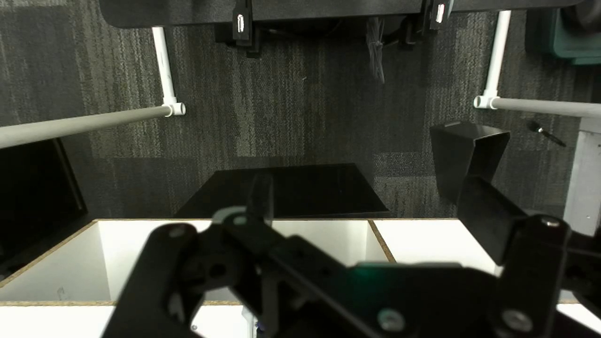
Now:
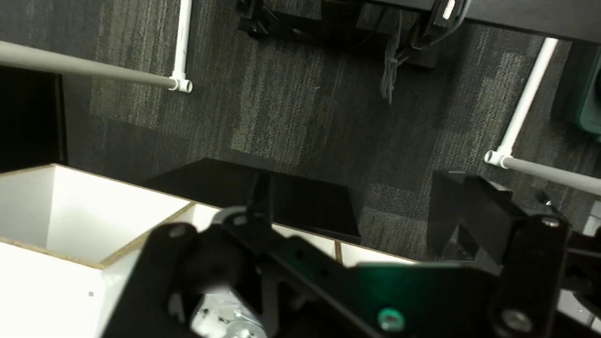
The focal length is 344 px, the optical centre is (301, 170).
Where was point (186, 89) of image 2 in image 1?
[180, 112]
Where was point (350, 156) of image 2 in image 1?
[350, 134]
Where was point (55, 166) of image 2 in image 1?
[98, 221]
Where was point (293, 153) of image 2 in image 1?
[297, 145]
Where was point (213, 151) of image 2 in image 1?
[221, 163]
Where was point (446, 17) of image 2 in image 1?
[439, 20]
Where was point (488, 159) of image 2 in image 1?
[478, 105]
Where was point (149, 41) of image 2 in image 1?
[131, 74]
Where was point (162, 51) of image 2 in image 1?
[147, 81]
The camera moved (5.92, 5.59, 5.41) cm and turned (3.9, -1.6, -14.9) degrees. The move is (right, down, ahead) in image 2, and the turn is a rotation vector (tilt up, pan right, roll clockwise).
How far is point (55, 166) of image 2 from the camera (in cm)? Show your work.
Same point in image 1: (98, 221)
Lens distortion: small
Corrected for the turn = (98, 221) rotated by (-3.9, 1.6, 14.9) degrees = (100, 191)
Shift in x = 100 - 55 = 45 px
Pixels from centre = 100 - 301 = -201 px
Depth = (focal length · move right - pixels from centre · move ahead) / shift = (344 · 5.92 - (-201) · 5.41) / 45 = (2036.48 - (-1087.41)) / 45 = 3123.89 / 45 = 69.4 cm
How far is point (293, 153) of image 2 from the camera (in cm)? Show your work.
Same point in image 1: (297, 145)
Lens distortion: small
Corrected for the turn = (297, 145) rotated by (-3.9, 1.6, 14.9) degrees = (310, 169)
Shift in x = 310 - 293 = 17 px
Pixels from centre = 310 - 301 = 9 px
Depth = (focal length · move right - pixels from centre · move ahead) / shift = (344 · 5.92 - 9 · 5.41) / 17 = (2036.48 - 48.69) / 17 = 1987.79 / 17 = 116.9 cm
